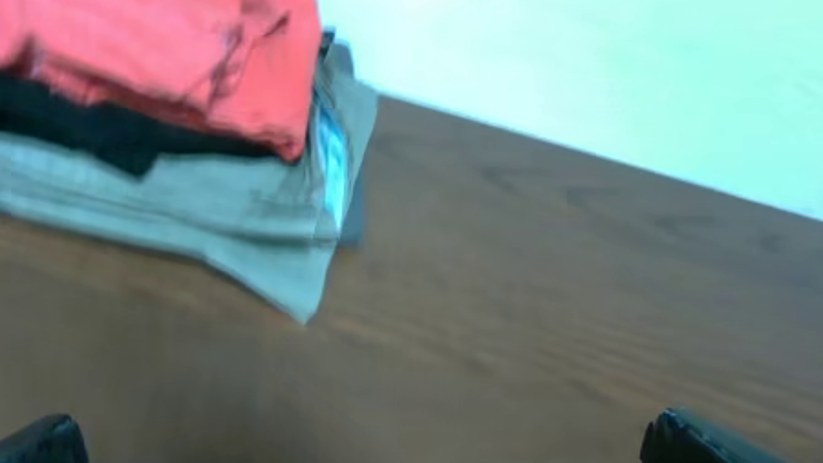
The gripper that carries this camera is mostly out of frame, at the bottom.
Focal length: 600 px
How far is the red fabric at [165, 30] laterally from where the fingertips are? Answer in a sentence. -> The left-right offset of the red fabric at [165, 30] with respect to the end effector is 12.2 cm to the left.
How far does the arm still need to advance before the fingertips are even with the red fabric at [165, 30]? Answer in a sentence. -> Only counting the approach direction, the red fabric at [165, 30] is forward of the fingertip plane by 30.2 cm.
